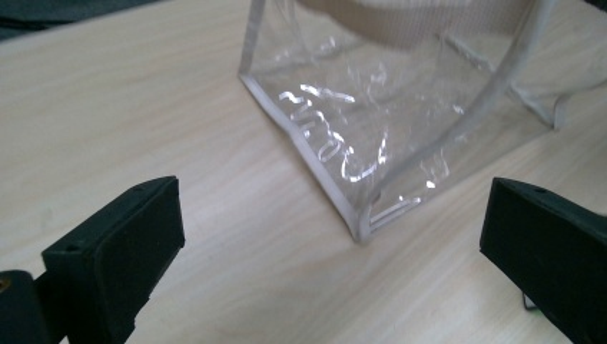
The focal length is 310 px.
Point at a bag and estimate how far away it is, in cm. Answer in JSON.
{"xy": [367, 75], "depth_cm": 33.2}
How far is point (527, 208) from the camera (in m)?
0.07
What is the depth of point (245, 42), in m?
0.34
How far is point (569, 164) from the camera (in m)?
0.29
